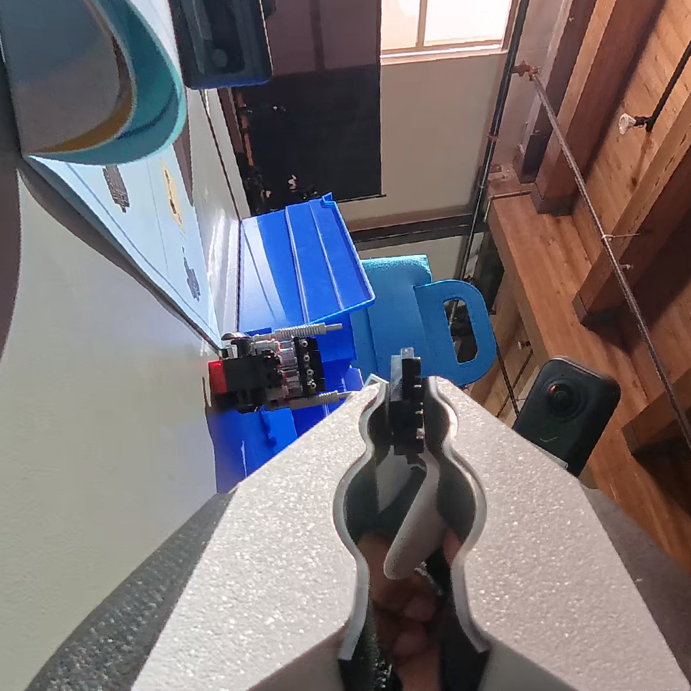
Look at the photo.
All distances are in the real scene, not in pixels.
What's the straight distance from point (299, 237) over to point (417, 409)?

441 mm.

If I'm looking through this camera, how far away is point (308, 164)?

4882 mm.

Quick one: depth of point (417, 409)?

138 mm.

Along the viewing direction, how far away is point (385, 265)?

924 mm.

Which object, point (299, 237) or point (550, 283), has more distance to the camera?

Point (550, 283).

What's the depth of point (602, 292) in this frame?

4239 mm.

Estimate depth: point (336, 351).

734 mm.

